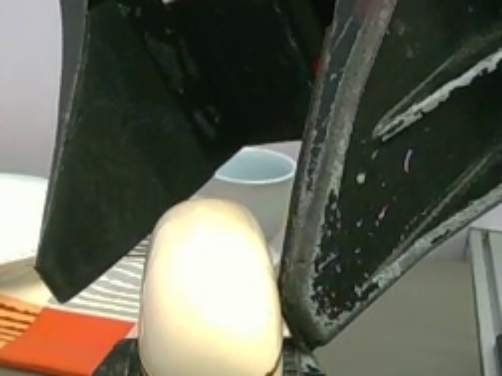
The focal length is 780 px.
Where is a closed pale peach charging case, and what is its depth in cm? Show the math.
Position in the image: (212, 343)
Edge pixels: (138, 351), (281, 351)
Apparent span = 281 - 138 = 143 px
Physical span ≈ 2.3 cm
Distance from the camera = focal length · physical span / apparent span = 780 · 2.3 / 143 = 12.5 cm
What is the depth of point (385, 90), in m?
0.13
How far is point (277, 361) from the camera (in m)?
0.12
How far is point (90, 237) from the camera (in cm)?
21.0
